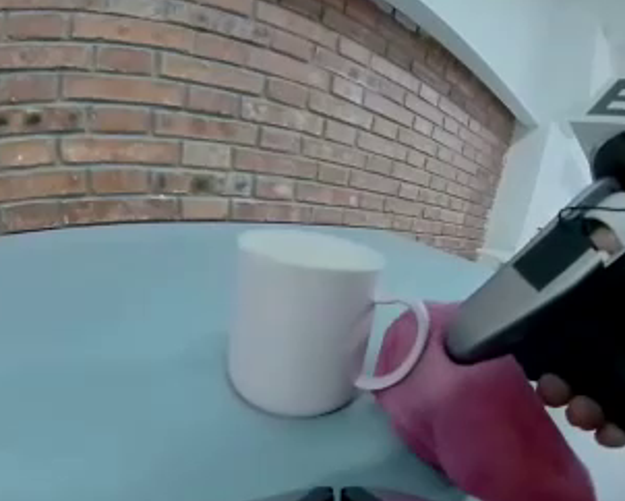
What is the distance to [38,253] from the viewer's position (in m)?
0.367

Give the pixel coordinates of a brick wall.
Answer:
[67, 63]

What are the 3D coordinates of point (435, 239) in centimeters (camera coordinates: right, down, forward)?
(49.4, -5.8, 122.6)

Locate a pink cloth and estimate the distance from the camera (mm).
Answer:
(495, 429), 100 mm

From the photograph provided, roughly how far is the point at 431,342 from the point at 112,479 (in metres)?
0.163

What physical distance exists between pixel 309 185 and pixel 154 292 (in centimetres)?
58.5

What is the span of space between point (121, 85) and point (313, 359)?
628 millimetres

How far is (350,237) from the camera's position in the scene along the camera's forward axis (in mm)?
774

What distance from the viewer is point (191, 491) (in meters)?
0.102

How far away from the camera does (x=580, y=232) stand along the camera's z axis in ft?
0.329

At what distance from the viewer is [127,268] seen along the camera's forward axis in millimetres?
358

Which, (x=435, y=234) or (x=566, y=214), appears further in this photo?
(x=435, y=234)

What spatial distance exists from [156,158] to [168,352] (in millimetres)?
511

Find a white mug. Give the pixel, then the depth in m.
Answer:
(301, 323), 0.144 m

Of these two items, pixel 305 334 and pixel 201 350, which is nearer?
pixel 305 334

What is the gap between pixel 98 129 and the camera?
1.695ft

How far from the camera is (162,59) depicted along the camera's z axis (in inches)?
21.73

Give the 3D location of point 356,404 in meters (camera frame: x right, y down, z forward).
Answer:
(0.028, 0.095, 0.175)

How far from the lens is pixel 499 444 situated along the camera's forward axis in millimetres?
96
